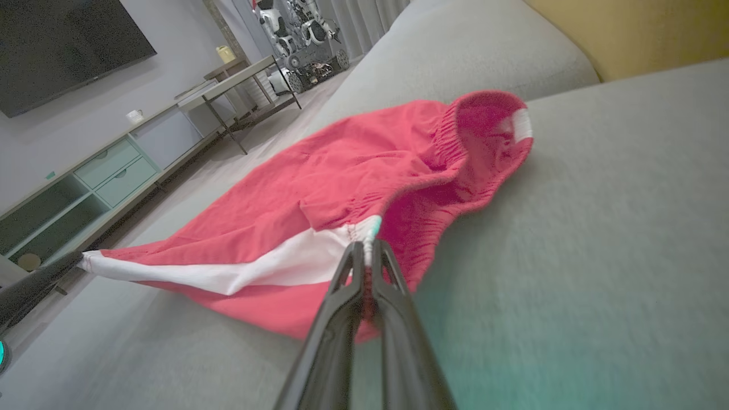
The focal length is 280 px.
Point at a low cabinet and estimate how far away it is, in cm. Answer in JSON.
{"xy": [102, 171], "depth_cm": 172.8}
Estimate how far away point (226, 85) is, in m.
1.856
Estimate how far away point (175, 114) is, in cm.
218.1
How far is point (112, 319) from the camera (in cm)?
28.1
